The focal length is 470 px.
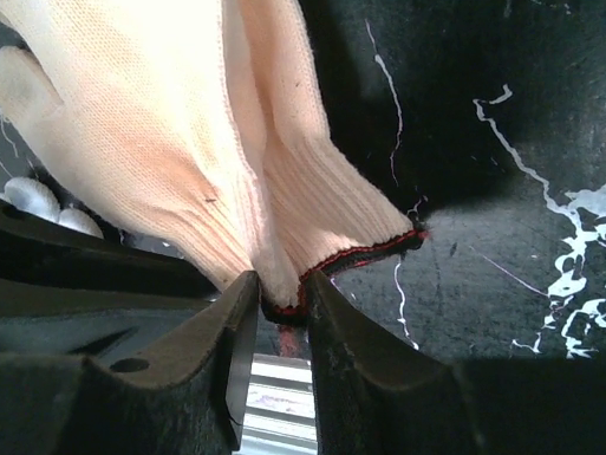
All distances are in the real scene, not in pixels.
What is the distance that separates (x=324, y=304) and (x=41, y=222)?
113 mm

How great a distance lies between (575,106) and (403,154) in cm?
5.0

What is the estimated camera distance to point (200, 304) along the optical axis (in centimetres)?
16.4

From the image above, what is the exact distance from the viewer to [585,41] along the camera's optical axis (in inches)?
4.65

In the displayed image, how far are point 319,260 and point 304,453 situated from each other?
16.4 centimetres

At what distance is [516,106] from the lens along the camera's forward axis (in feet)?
0.434

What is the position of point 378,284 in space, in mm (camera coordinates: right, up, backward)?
(30, -23, -187)

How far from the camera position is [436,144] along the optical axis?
0.147 metres

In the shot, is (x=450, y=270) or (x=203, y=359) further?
(x=450, y=270)

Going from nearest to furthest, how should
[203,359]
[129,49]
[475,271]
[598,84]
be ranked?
1. [203,359]
2. [598,84]
3. [129,49]
4. [475,271]

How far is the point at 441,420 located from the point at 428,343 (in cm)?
17.2

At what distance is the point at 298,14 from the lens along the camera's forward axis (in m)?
0.128

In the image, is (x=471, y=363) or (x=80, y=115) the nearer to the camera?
(x=471, y=363)

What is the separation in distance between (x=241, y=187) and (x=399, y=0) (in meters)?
0.070

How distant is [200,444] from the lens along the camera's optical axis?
0.178 ft

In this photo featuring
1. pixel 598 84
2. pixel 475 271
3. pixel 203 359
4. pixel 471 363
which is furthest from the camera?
pixel 475 271

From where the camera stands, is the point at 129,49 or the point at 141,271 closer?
the point at 129,49

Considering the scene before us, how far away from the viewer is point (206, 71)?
13.2 cm

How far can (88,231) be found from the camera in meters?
0.218

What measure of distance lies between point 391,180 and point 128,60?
9.5 cm

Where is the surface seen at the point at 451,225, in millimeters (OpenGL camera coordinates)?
(51, 1, -161)

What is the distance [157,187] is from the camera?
0.527ft

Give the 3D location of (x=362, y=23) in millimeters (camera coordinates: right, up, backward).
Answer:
(17, 60, -134)
